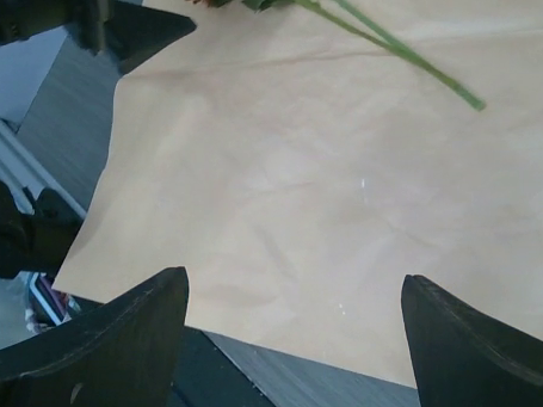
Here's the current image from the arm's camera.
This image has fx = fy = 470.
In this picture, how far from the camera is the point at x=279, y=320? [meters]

0.389 meters

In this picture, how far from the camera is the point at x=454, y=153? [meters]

0.341 meters

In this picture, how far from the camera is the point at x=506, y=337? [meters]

0.086 meters

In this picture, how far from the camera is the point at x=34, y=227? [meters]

0.502 meters

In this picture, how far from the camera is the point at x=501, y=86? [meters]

0.332 meters

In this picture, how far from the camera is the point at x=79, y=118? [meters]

0.615 meters

